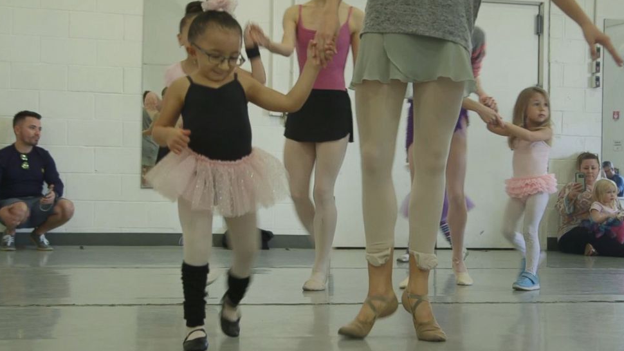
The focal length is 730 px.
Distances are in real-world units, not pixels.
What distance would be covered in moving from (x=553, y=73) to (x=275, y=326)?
217 inches

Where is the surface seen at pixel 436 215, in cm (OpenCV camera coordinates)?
(40, 13, 233)

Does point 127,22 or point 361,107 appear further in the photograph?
point 127,22

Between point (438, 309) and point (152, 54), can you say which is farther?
point (152, 54)

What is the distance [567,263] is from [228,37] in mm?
4066

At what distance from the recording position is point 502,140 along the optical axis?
699 cm

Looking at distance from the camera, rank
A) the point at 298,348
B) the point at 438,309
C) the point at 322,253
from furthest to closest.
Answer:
the point at 322,253
the point at 438,309
the point at 298,348

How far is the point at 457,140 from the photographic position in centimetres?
364

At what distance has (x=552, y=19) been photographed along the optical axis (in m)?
7.12

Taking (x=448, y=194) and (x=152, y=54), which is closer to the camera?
(x=448, y=194)

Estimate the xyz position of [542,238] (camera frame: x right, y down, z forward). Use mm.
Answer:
(2243, 613, 7103)

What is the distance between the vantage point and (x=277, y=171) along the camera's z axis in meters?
2.31

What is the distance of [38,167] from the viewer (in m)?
6.18

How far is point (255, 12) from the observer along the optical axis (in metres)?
6.64

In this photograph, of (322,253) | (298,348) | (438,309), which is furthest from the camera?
(322,253)

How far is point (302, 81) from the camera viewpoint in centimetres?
224

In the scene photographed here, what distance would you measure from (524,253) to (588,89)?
13.3ft

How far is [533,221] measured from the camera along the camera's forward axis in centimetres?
372

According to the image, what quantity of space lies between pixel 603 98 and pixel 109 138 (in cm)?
477

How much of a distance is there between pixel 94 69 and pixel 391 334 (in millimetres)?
4891

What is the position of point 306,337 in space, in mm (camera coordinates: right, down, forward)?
(-17, 496, 2237)

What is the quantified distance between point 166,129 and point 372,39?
2.31ft

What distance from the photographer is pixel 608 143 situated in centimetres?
725
